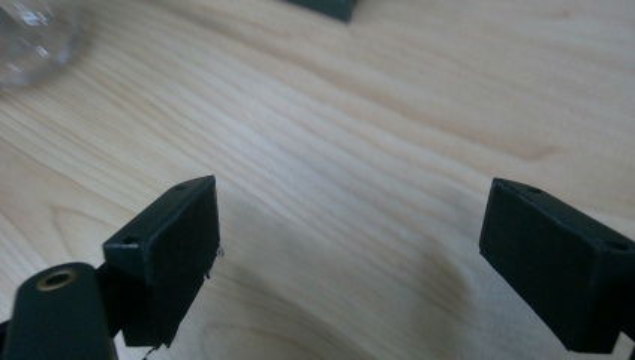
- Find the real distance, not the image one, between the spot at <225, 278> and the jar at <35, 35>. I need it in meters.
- approximately 0.148 meters
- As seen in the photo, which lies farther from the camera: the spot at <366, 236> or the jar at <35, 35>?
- the jar at <35, 35>
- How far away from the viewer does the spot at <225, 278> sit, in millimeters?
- approximately 109 millimeters
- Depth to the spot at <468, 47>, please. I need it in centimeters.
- approximately 16.5 centimeters
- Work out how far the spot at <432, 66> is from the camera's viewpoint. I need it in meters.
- approximately 0.158 meters
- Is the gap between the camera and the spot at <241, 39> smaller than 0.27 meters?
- yes
